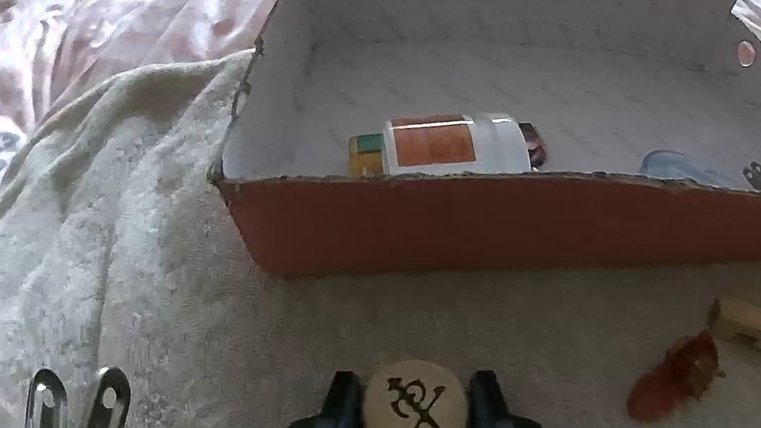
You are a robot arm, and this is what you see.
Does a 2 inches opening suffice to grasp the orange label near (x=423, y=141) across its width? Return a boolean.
True
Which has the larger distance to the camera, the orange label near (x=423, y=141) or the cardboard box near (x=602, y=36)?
The cardboard box.
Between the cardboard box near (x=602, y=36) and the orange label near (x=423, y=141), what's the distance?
Around 7.6 inches.
